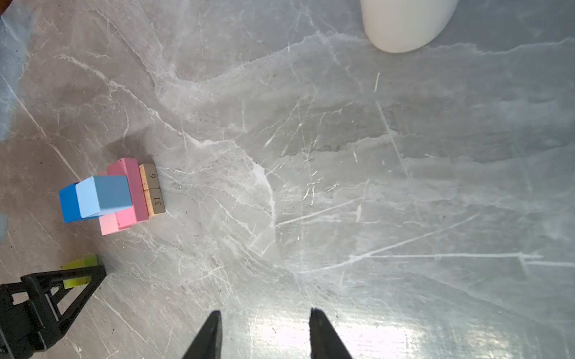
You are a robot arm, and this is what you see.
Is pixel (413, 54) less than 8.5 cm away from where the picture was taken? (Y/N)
N
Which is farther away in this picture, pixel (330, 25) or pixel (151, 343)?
pixel (151, 343)
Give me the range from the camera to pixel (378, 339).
17.4 cm
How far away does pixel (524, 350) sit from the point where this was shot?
14.7 cm
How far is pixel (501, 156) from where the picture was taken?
14.9 cm
